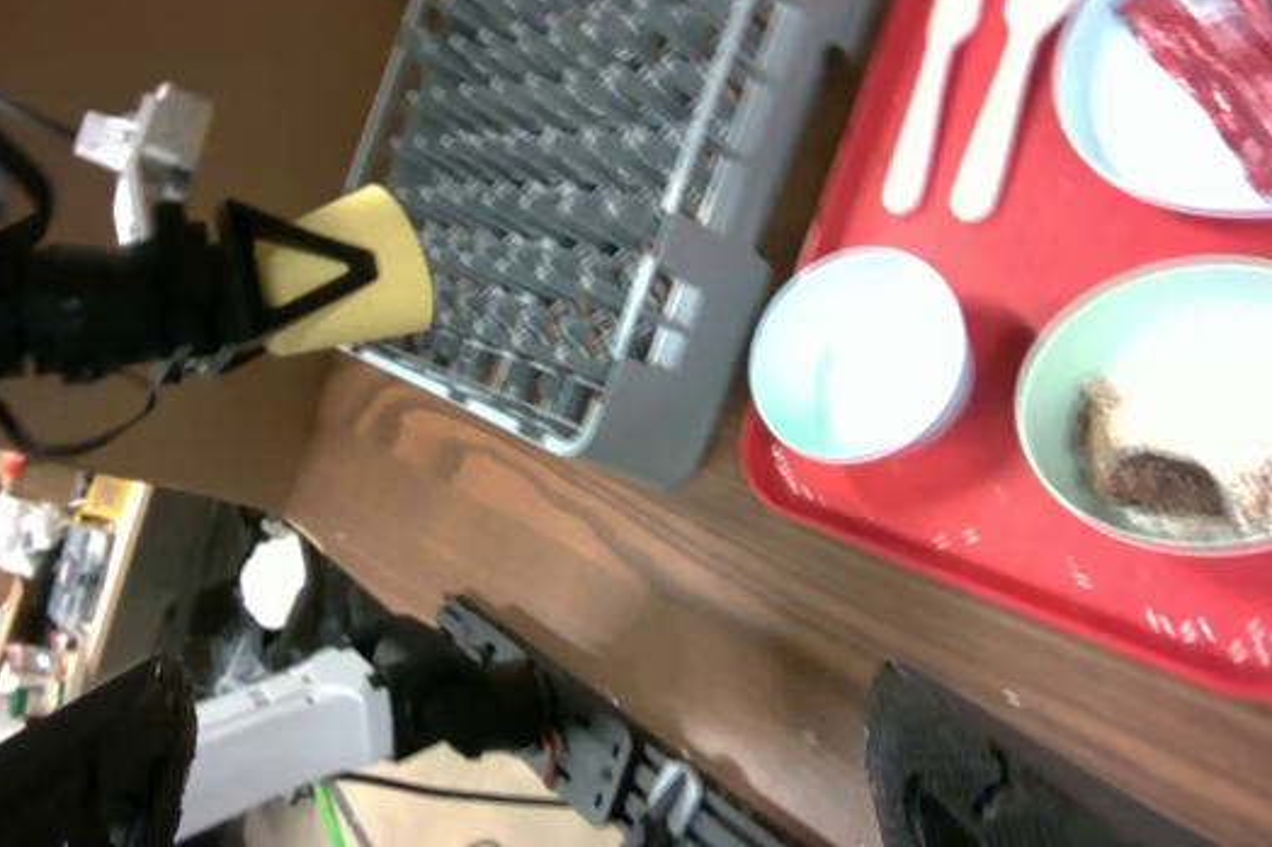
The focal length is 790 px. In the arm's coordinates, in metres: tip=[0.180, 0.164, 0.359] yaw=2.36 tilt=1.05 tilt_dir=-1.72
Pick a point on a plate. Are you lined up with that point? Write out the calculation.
Plate: pixel (1142, 132)
Spot straight below the gripper: (1148, 698)
Offset right in the picture ≈ 0.055 m
Offset up in the picture ≈ 0.260 m
Picture right, in the arm's axes = (cos(yaw), sin(yaw)) = (cos(2.36), sin(2.36)) = (-0.710, 0.704)
Picture up, in the arm's axes = (-sin(yaw), cos(yaw)) = (-0.704, -0.710)
Move = offset right * picture right + offset up * picture up = 0.055 * (-0.710, 0.704) + 0.260 * (-0.704, -0.710) = (-0.222, -0.146) m
New position = tip + move = (0.180, 0.164) + (-0.222, -0.146) = (-0.042, 0.018) m
Distance to move = sqrt((-0.222)^2 + (-0.146)^2) = 0.266 m
Lined up (within 0.02 m)? 0.266 >= 0.02, so no
